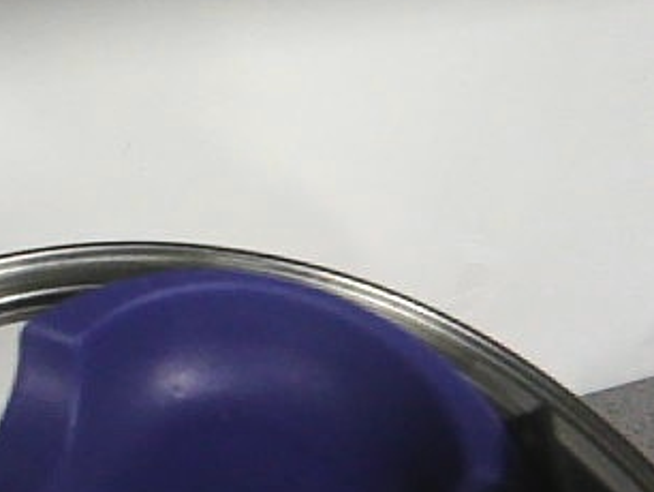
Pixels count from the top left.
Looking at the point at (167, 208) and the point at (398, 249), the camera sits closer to the point at (167, 208).
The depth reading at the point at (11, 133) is 35.9 cm.
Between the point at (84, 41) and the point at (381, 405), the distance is 26.7 cm.
